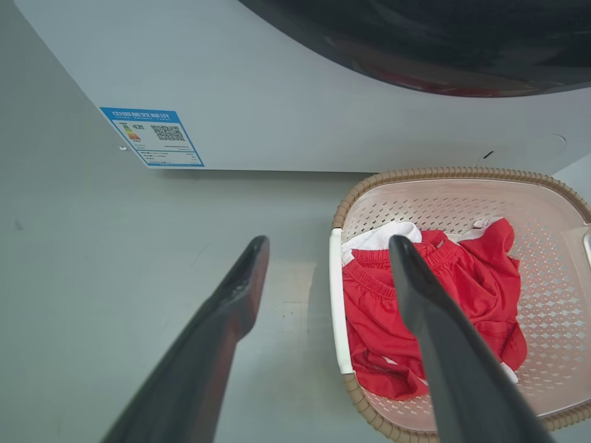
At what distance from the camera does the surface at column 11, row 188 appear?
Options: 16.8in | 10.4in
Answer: 16.8in
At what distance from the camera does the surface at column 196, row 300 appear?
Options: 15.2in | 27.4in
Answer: 15.2in
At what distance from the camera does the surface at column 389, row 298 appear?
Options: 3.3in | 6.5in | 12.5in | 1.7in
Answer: 12.5in
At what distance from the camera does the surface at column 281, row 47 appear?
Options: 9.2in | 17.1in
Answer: 9.2in
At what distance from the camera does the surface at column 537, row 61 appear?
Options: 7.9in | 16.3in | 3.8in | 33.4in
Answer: 7.9in
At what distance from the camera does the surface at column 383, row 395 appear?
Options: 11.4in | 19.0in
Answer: 11.4in
